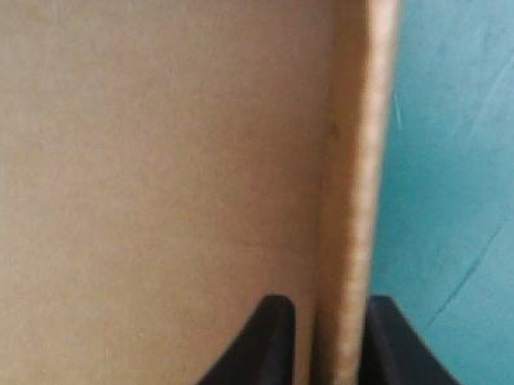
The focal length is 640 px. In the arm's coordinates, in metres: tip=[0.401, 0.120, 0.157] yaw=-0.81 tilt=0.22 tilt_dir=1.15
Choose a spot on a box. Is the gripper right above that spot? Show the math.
Box: pixel (102, 151)
Going straight down, the gripper lands at: (341, 246)
Gap right in the picture ≈ -0.069 m
Gap up in the picture ≈ 0.027 m
Picture right, in the arm's axes = (cos(yaw), sin(yaw)) = (cos(-0.81), sin(-0.81)) = (0.689, -0.724)
Picture up, in the arm's axes = (-sin(yaw), cos(yaw)) = (0.724, 0.689)
Move = gap right × picture right + gap up × picture up = -0.069 × (0.689, -0.724) + 0.027 × (0.724, 0.689) = (-0.028, 0.069) m
Goal = tip + move = (0.401, 0.120) + (-0.028, 0.069) = (0.373, 0.189) m
Distance to move = √((-0.028)² + 0.069²) = 0.074 m
Lined up (within 0.02 m)? 0.074 ≥ 0.02, so no
